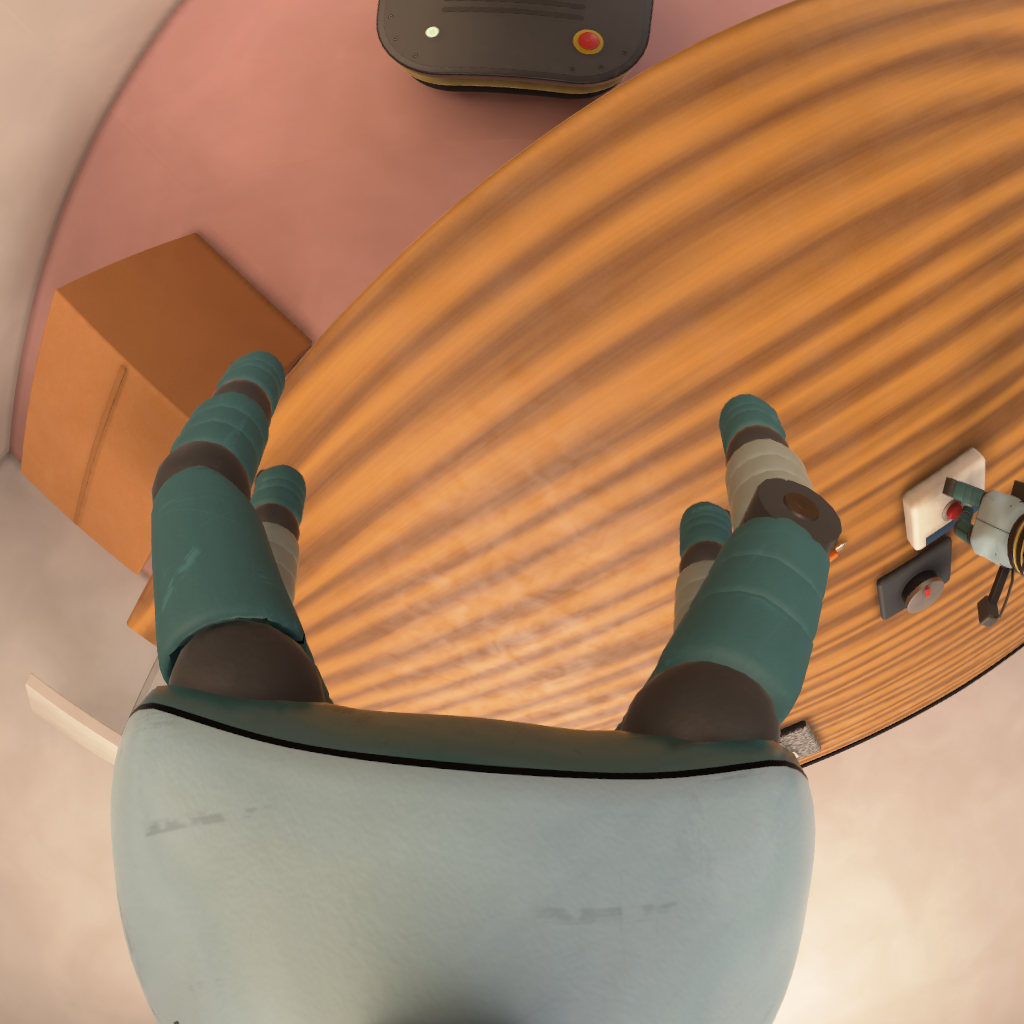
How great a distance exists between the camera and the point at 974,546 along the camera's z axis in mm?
297

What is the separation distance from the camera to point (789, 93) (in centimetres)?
19.2

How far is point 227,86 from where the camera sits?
0.621 m

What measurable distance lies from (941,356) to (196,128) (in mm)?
1425

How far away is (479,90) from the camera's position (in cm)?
63.0

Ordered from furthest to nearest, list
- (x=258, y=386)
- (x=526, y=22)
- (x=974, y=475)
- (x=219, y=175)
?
(x=219, y=175), (x=526, y=22), (x=974, y=475), (x=258, y=386)

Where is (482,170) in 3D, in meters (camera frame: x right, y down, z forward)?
(-0.061, -0.711, 0.810)

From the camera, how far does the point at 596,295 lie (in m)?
0.308

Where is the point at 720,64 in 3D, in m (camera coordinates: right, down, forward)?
(0.136, -0.292, 0.188)

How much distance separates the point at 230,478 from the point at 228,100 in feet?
4.079

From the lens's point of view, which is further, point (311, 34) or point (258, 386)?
point (311, 34)

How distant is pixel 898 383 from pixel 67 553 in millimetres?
2529

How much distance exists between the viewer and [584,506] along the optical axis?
0.431 meters

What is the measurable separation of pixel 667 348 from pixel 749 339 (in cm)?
6.8

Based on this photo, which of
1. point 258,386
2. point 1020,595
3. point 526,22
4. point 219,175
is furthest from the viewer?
point 219,175

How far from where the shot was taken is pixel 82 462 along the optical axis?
72.3 cm

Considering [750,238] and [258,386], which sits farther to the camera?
[750,238]

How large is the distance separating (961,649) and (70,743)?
8.866 ft

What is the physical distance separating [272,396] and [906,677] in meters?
1.108

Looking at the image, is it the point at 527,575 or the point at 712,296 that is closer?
the point at 712,296

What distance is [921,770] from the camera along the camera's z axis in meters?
1.396

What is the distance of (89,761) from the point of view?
1.105 meters

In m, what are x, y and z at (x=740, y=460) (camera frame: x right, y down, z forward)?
(0.048, -0.011, 0.091)
